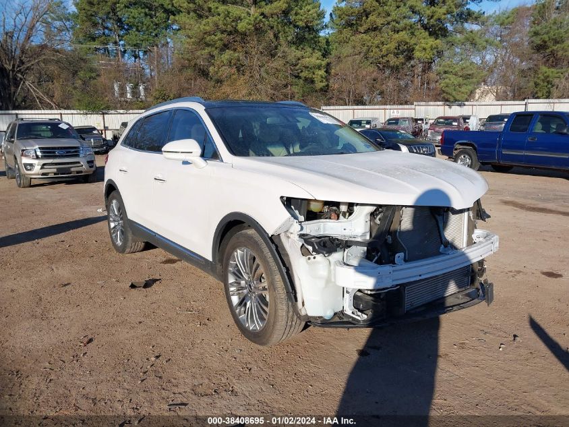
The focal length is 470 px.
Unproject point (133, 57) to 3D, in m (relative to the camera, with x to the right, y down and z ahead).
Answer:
(-15.26, -15.77, 47.51)

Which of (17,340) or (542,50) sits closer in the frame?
(17,340)

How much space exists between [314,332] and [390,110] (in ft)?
113

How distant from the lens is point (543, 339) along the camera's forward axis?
3752 mm

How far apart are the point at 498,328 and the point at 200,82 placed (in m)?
36.3

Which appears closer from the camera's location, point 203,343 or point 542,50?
point 203,343

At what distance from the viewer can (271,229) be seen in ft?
10.6

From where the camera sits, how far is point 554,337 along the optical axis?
3778 millimetres

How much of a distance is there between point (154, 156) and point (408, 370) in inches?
128

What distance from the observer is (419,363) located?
11.2 ft

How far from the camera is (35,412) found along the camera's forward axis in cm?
290

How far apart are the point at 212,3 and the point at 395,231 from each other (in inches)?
1343

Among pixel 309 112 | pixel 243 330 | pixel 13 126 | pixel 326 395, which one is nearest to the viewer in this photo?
pixel 326 395

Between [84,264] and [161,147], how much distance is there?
195 centimetres

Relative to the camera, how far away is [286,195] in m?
3.17

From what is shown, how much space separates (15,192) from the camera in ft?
39.1

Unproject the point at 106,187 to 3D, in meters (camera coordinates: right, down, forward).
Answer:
(-2.37, -0.34, 6.26)

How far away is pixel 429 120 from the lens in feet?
113

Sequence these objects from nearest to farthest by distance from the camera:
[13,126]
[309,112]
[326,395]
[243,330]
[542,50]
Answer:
[326,395]
[243,330]
[309,112]
[13,126]
[542,50]

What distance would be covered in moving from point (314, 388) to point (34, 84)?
45122 mm

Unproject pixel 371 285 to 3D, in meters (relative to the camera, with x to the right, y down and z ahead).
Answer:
(0.55, 0.45, 2.95)

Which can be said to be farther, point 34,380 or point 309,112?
point 309,112

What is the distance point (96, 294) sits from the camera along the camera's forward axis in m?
4.84
